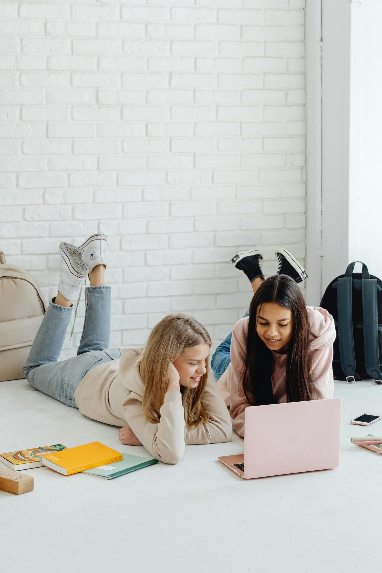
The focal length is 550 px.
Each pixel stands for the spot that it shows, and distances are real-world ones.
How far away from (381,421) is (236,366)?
631mm

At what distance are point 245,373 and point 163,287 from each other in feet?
4.02

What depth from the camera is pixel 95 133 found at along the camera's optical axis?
2.91 metres

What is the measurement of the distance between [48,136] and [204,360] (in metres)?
1.69

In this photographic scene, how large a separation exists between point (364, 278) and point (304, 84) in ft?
4.05

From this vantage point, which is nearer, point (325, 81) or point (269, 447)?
point (269, 447)

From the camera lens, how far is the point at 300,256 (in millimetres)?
3254

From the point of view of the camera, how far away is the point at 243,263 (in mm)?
2967

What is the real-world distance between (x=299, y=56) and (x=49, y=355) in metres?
2.15

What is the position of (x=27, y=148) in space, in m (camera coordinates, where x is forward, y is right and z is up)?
(2.86, -0.86, 0.72)

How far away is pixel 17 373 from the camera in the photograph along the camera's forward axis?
106 inches

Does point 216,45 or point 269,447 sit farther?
point 216,45

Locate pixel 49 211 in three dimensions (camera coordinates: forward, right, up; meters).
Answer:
(2.91, -0.75, 0.40)

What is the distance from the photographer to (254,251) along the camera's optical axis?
9.82ft

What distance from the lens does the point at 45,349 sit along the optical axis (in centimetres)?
248

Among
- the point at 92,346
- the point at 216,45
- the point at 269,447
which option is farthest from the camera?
the point at 216,45

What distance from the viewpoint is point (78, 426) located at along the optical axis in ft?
6.75

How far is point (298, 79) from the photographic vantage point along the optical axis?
123 inches

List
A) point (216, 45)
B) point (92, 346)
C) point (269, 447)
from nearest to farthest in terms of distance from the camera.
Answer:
point (269, 447)
point (92, 346)
point (216, 45)

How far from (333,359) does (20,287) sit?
1605 millimetres

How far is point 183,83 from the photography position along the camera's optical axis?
2979 mm

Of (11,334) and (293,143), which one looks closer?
(11,334)

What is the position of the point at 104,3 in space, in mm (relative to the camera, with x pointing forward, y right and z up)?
(2850, -451, 1476)
